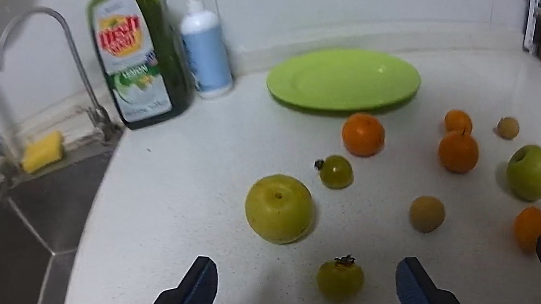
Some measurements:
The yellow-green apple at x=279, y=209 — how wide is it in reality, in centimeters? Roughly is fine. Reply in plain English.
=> The yellow-green apple at x=279, y=209 is approximately 5 cm in width.
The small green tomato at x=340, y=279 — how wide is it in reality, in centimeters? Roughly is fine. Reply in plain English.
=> The small green tomato at x=340, y=279 is approximately 3 cm in width.
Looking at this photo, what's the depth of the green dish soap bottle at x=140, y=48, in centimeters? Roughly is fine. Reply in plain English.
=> In camera coordinates, the green dish soap bottle at x=140, y=48 has a depth of 32 cm.
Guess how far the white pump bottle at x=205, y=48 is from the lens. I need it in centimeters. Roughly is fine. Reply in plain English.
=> The estimated depth of the white pump bottle at x=205, y=48 from the camera is 37 cm.
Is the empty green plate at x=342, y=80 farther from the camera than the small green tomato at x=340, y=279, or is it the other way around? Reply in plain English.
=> Of the pair the empty green plate at x=342, y=80 and the small green tomato at x=340, y=279, the one farther out is the empty green plate.
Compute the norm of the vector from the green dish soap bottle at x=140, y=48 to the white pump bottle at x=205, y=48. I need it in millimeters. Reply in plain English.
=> As the crow flies, the green dish soap bottle at x=140, y=48 to the white pump bottle at x=205, y=48 is 95 mm.
